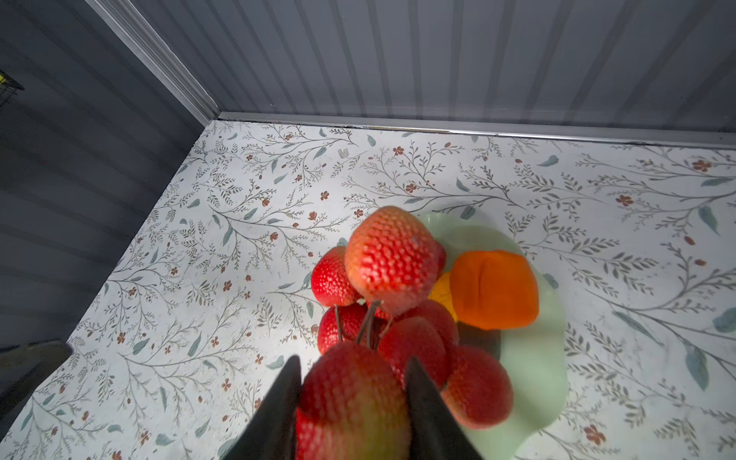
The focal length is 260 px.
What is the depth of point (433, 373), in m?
0.134
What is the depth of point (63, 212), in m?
0.477
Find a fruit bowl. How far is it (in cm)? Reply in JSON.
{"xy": [533, 355], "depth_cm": 24.3}
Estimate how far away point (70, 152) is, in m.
0.472
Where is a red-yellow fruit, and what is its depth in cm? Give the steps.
Pixel: (351, 411)
Endpoints: (299, 400), (405, 400)
Apparent size = 405 − 299 = 106 px
Real size ≈ 2.9 cm
Depth = focal length × real size / apparent size = 260 × 2.9 / 106 = 7.1 cm
